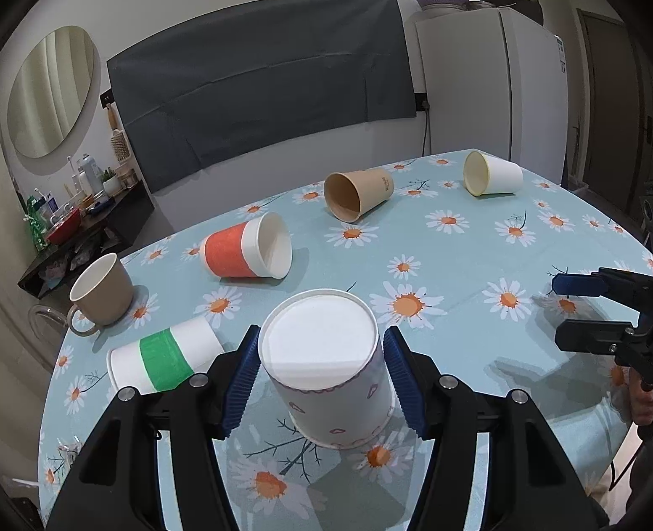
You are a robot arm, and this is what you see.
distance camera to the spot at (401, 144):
1.038 m
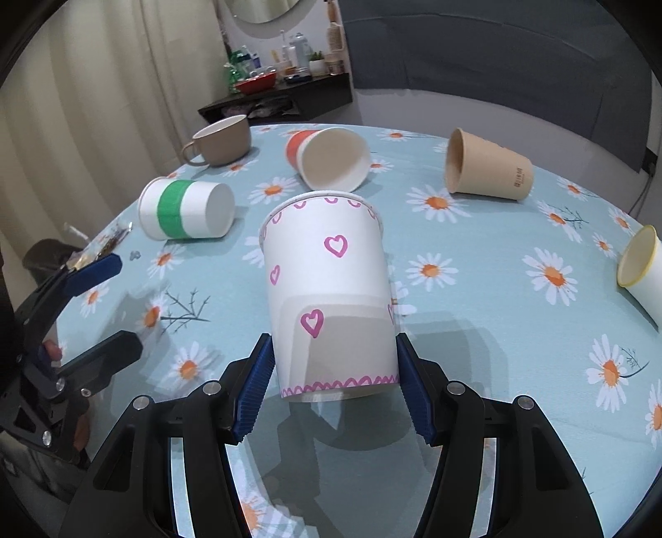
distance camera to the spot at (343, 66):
0.752 m
